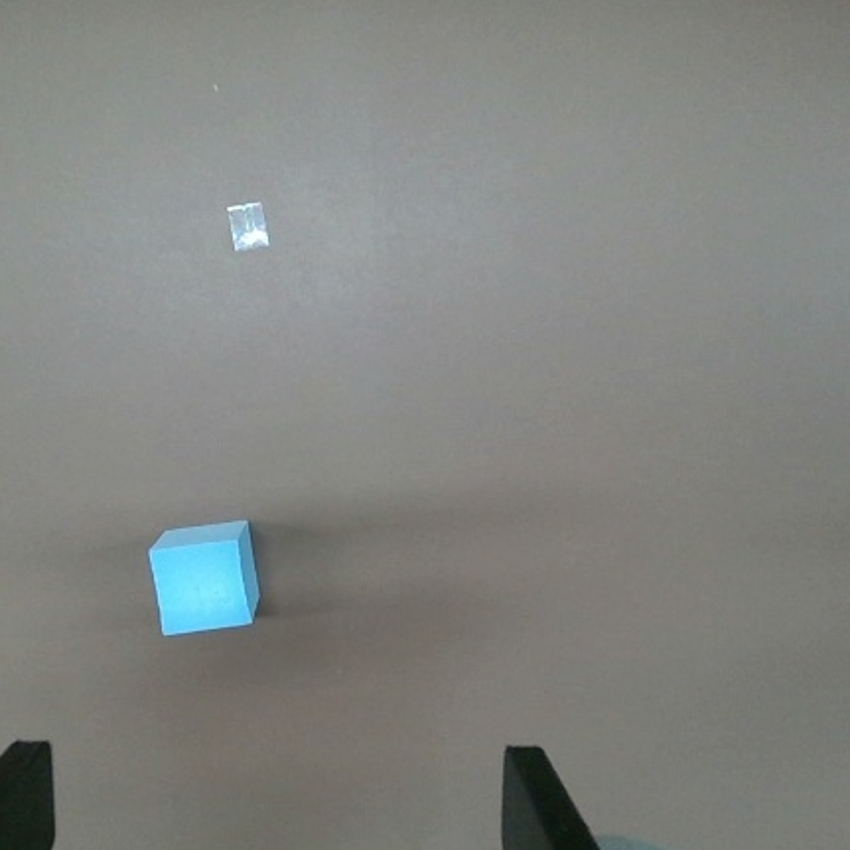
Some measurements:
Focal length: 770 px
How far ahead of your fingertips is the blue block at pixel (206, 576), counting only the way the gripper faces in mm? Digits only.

344

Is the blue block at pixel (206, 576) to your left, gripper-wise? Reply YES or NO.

YES.

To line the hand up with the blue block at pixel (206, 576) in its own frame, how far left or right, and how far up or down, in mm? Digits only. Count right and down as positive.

[-73, 38]

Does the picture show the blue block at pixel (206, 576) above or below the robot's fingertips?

Above.

